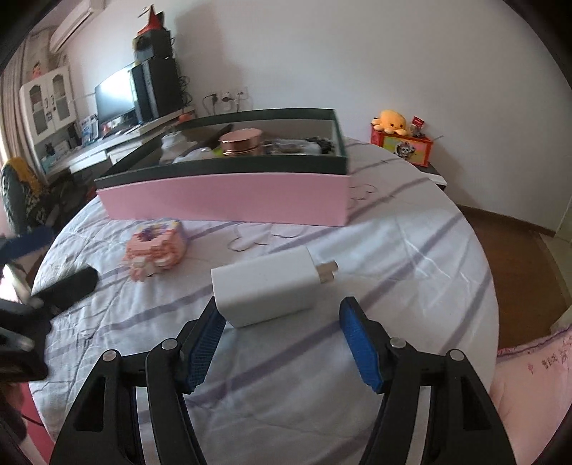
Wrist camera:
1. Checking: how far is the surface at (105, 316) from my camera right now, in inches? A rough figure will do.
About 5 in
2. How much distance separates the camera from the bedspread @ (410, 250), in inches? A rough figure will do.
About 6 in
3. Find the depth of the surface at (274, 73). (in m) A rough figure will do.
About 0.95 m
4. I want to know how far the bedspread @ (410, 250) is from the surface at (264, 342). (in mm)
About 121 mm
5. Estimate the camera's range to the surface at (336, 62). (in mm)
About 853 mm
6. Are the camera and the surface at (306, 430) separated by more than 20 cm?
Nope
